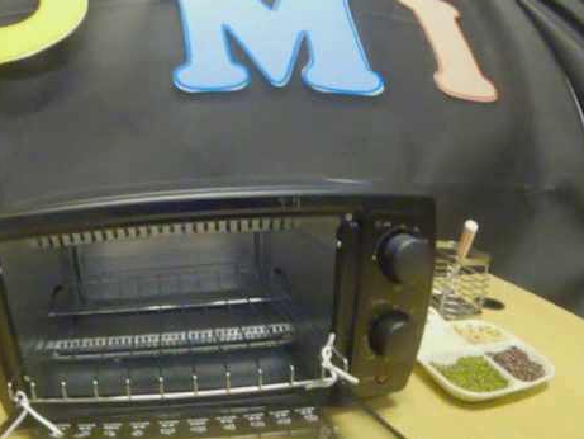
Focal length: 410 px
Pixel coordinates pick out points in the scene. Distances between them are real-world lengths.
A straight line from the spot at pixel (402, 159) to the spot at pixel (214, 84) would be 0.33 metres long.
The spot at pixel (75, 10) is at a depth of 0.52 metres.
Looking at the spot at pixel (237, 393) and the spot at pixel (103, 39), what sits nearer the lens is the spot at pixel (237, 393).
